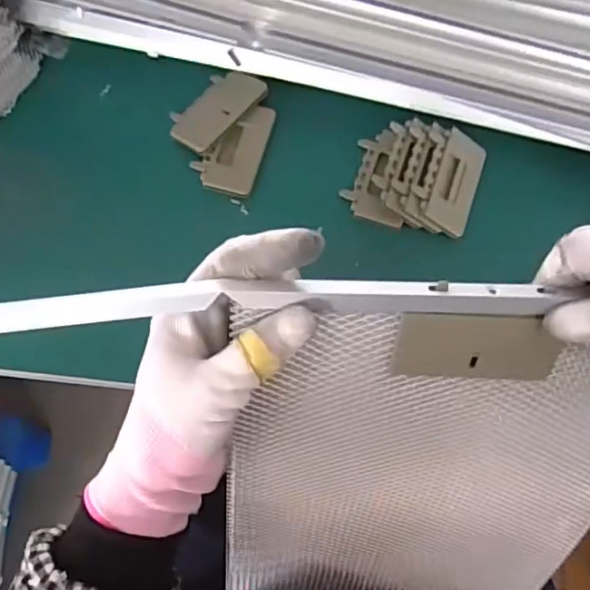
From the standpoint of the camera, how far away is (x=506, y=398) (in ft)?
1.26

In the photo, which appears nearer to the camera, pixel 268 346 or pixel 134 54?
pixel 268 346

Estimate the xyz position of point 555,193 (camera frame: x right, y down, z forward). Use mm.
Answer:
(221, -83, 511)

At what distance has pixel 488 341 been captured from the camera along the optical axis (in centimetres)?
30.3

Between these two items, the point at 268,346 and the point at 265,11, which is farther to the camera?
the point at 265,11

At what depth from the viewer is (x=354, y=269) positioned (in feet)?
1.63

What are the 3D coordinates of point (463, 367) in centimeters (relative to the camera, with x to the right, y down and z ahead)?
(9.0, 3.9, 31.0)

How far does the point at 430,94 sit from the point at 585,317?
303 mm

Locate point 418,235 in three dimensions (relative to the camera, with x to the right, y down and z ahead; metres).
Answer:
(0.105, -0.048, 0.507)

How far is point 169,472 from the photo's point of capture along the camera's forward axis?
283mm

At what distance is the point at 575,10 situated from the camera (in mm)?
502

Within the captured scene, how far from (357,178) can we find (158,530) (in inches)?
13.36

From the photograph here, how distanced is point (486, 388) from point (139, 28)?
42.2 centimetres

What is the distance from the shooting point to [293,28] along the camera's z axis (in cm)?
49.0

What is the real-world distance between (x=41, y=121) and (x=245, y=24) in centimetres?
20.9

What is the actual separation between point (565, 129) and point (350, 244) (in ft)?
0.66

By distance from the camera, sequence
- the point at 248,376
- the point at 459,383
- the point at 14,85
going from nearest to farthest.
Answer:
1. the point at 248,376
2. the point at 459,383
3. the point at 14,85

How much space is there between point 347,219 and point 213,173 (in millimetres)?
121

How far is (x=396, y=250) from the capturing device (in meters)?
0.50

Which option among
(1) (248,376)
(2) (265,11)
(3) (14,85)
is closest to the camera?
(1) (248,376)

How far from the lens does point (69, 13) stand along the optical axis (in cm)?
51.9

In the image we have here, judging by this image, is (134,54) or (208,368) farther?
(134,54)

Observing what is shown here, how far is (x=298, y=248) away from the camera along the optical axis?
0.26m
